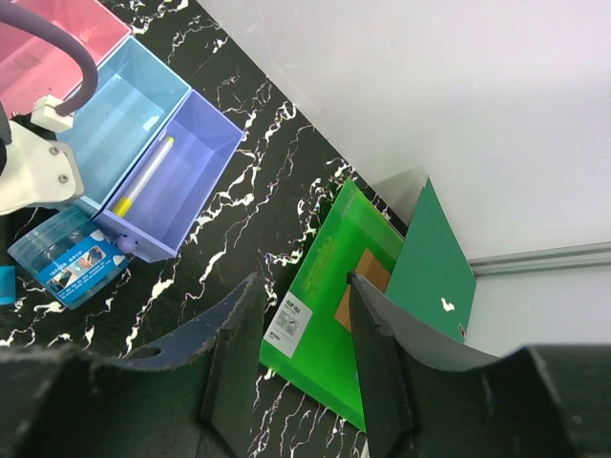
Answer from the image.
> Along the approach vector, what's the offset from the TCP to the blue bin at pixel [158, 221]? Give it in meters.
Roughly 0.198m ahead of the tips.
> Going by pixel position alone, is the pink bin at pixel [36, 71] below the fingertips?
No.
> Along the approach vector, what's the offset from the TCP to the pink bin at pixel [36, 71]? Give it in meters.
Roughly 0.282m ahead of the tips.
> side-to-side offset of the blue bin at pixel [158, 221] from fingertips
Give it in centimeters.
Approximately 16.7cm left.
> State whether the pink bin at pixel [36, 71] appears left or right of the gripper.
Left, as far as I can tell.
